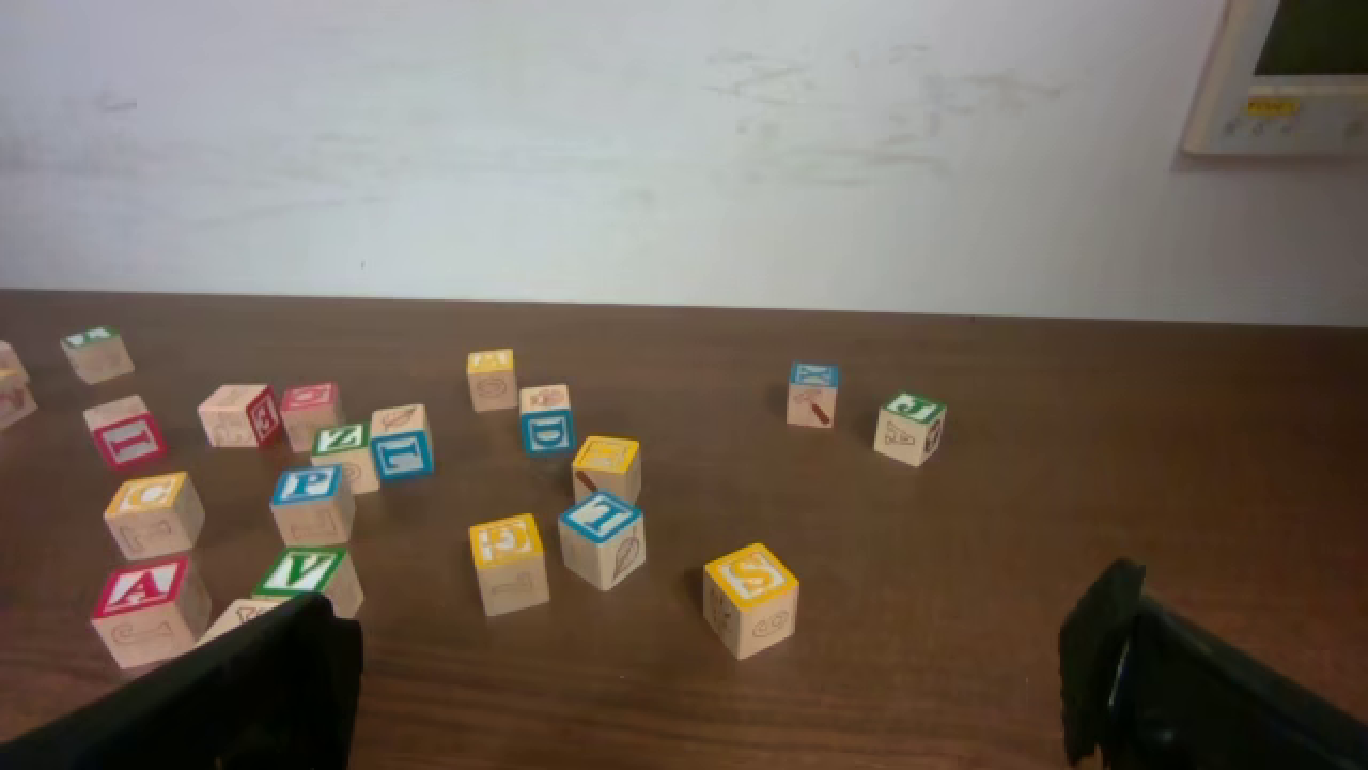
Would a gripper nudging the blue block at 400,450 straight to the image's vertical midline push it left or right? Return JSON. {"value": "right"}
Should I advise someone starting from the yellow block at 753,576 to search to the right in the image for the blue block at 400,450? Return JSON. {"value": "no"}
